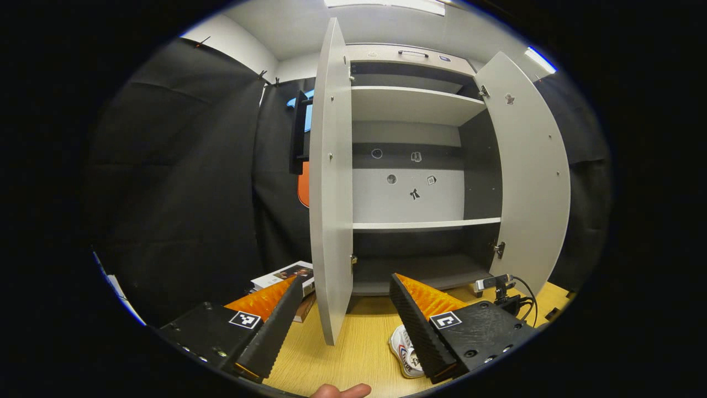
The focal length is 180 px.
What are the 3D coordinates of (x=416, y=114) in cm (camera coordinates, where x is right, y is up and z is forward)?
(23.7, 36.4, 54.9)

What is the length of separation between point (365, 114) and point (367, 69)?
209mm

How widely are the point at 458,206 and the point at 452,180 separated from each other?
127mm

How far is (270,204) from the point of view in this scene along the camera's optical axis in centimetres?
83.6

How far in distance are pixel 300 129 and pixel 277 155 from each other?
0.72 metres

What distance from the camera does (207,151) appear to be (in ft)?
1.77

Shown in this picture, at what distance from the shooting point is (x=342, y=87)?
283mm

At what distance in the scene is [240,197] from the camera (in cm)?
73.6

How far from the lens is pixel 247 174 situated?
2.559 ft

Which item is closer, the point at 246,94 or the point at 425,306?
the point at 425,306

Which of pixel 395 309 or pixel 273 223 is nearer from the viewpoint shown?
pixel 395 309

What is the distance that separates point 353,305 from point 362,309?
3.5 cm

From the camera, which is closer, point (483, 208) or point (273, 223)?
point (483, 208)

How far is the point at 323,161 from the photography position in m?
0.18

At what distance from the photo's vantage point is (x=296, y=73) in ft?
3.06

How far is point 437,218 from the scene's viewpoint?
657mm

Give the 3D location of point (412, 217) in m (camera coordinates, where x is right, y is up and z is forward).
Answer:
(0.241, -0.075, 0.667)

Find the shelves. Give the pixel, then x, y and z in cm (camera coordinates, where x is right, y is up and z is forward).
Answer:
(425, 224), at (17.2, -6.2, 38.4)
